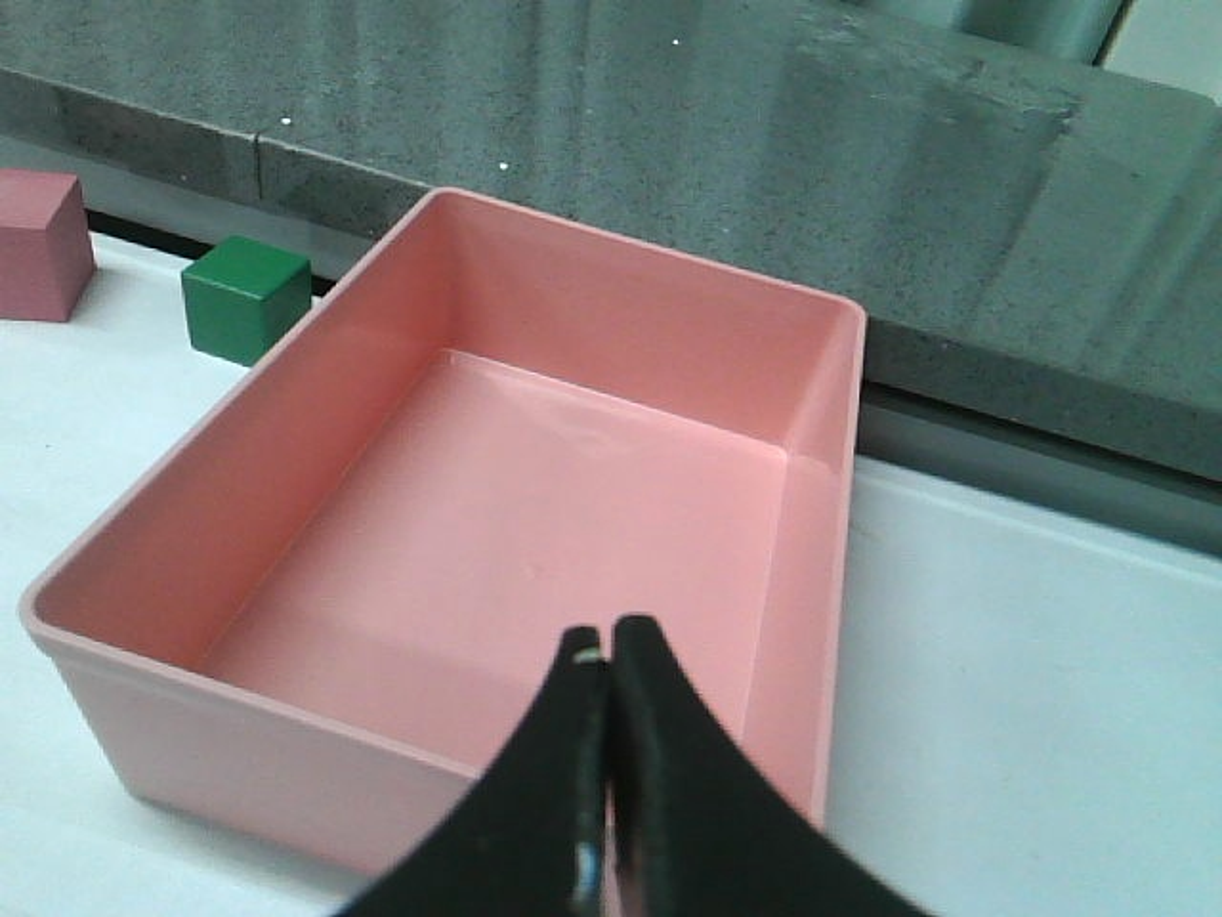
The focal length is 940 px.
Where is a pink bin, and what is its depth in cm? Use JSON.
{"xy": [384, 755], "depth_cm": 26.2}
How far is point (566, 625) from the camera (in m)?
0.423
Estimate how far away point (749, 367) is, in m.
0.522
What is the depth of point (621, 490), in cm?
49.6
